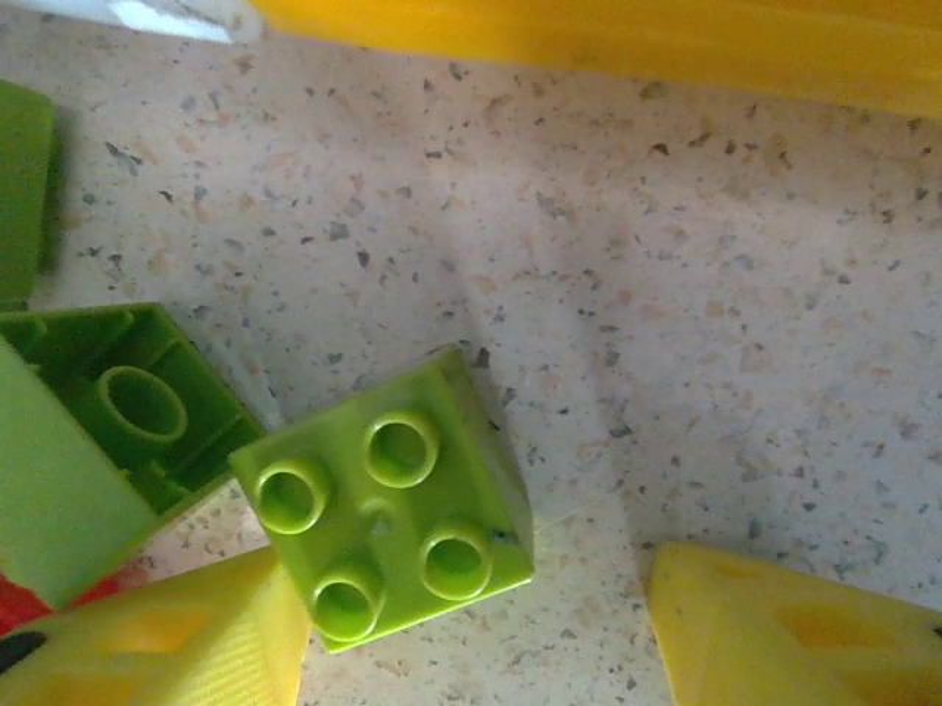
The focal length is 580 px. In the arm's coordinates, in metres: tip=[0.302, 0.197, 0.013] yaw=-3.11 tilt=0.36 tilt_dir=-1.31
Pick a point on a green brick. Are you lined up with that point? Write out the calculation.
Green brick: pixel (387, 499)
Where the gripper would land: (481, 572)
Gap right in the image ≈ -0.009 m
Gap up in the image ≈ 0.019 m
Image right, in the arm's axes = (cos(yaw), sin(yaw)) = (cos(-3.11), sin(-3.11)) = (-1.000, -0.032)
Image up, in the arm's axes = (-sin(yaw), cos(yaw)) = (0.032, -1.000)
Move = gap right × image right + gap up × image up = -0.009 × (-1.000, -0.032) + 0.019 × (0.032, -1.000) = (0.010, -0.019) m
Goal = tip + move = (0.302, 0.197) + (0.010, -0.019) = (0.312, 0.178) m
Distance to move = √(0.010² + (-0.019)²) = 0.021 m
Lined up (within 0.02 m)? 0.021 ≥ 0.02, so no
